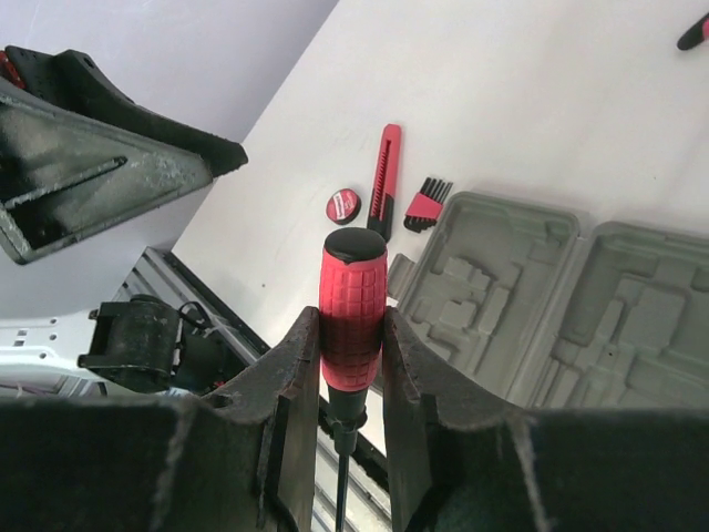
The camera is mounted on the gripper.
Which of the case at [555, 318] or the red-and-black utility knife at [380, 218] is the shorter distance from the camera? Tell me briefly.

Going with the case.

What's the z-distance of the red-handled screwdriver at [352, 274] from the camera? Tell me briefly.

Around 12.5 cm.

How wide should I open the fingers to get around the small round red disc at [343, 207]? Tell me briefly.

Around 4.1 cm across.

